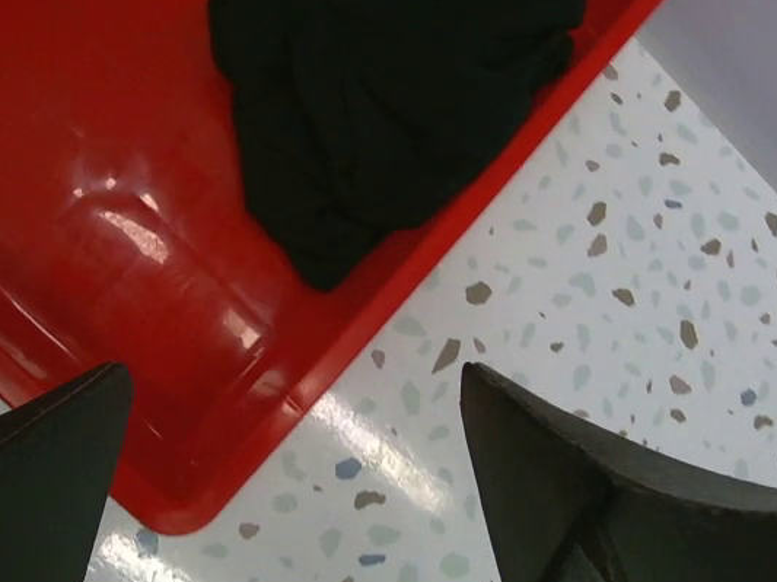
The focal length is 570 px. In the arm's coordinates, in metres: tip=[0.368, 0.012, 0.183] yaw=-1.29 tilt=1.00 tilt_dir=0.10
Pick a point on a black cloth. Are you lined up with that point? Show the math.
Black cloth: at (388, 54)
Going straight down, the gripper lands at: (222, 365)
Offset right in the picture ≈ 0.071 m
Offset up in the picture ≈ 0.154 m
Picture right, in the arm's axes = (cos(yaw), sin(yaw)) = (cos(-1.29), sin(-1.29)) = (0.277, -0.961)
Picture up, in the arm's axes = (-sin(yaw), cos(yaw)) = (0.961, 0.277)
Move = offset right × picture right + offset up × picture up = 0.071 × (0.277, -0.961) + 0.154 × (0.961, 0.277) = (0.168, -0.026) m
Goal = tip + move = (0.368, 0.012) + (0.168, -0.026) = (0.536, -0.014) m
Distance to move = √(0.168² + (-0.026)²) = 0.170 m
Lined up (within 0.02 m)? 0.170 ≥ 0.02, so no
